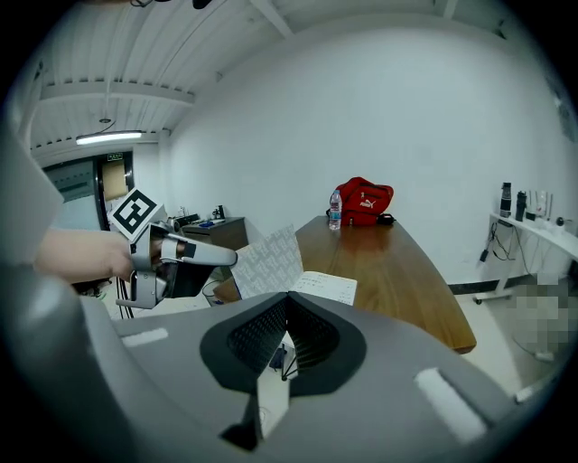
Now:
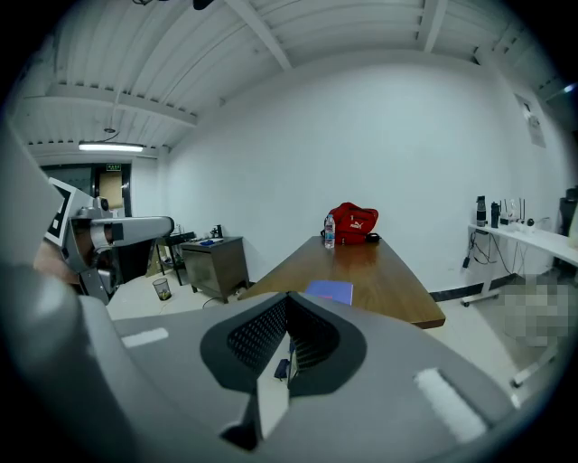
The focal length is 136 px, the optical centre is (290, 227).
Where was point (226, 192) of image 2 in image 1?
[226, 170]
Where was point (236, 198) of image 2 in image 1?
[236, 176]
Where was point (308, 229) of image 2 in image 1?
[315, 208]
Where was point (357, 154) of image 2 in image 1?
[369, 122]
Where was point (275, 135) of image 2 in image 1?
[276, 104]
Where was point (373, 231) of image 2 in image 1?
[386, 211]
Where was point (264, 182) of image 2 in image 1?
[264, 157]
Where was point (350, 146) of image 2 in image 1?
[361, 114]
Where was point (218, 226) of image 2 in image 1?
[219, 207]
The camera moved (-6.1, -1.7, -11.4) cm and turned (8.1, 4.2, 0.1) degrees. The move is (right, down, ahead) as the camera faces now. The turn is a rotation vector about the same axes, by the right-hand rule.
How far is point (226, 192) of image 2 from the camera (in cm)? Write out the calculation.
In image 1: (226, 170)
Lens distortion: too large to triangulate
Estimated depth ≈ 161.9 cm
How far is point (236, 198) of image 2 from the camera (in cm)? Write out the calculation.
In image 1: (236, 176)
Lens distortion: small
Without the rotation = (236, 176) rotated by (-8.1, -4.2, -0.1) degrees = (227, 196)
Shift in x = 227 - 236 = -9 px, too small to triangulate
Estimated depth ≈ 156.8 cm
